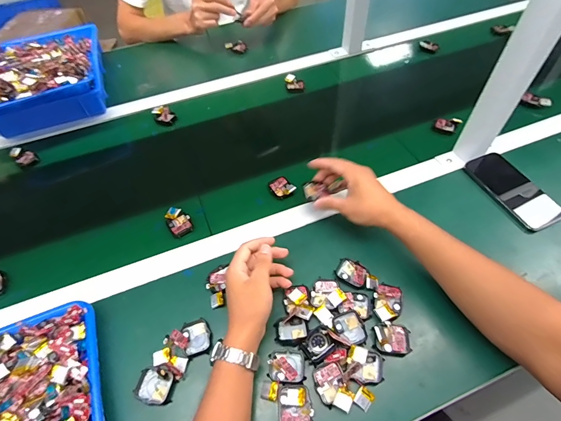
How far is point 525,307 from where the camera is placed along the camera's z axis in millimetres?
360

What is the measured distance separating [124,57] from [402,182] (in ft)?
2.611

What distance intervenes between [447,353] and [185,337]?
1.121 feet

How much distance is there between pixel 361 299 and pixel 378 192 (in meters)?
0.152

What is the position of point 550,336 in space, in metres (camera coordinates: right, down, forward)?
(0.285, 0.132, 0.342)

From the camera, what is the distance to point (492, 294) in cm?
38.2

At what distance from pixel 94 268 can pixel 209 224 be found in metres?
0.185

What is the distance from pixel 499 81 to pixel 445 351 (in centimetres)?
40.2

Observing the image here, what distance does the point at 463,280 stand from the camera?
1.329 feet

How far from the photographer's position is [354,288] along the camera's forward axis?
46.3 centimetres

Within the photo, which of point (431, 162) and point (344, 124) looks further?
point (344, 124)

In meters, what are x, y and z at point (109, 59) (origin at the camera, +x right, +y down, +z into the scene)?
(-0.460, -0.405, 0.875)

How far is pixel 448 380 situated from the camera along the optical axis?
396 millimetres

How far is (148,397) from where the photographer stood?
0.395 meters

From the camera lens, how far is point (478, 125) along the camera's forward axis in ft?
1.821

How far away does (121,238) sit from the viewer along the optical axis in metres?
0.538

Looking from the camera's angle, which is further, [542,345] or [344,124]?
[344,124]

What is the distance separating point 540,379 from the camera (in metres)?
0.356

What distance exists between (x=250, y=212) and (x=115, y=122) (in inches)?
16.67

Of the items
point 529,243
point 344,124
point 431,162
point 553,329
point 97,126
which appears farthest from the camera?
point 344,124

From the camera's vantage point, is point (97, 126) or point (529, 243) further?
point (97, 126)

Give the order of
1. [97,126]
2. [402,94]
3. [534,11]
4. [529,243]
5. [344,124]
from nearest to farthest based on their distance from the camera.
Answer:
1. [534,11]
2. [529,243]
3. [97,126]
4. [402,94]
5. [344,124]

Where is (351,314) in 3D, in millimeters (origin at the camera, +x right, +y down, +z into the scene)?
(96, 140, 438)
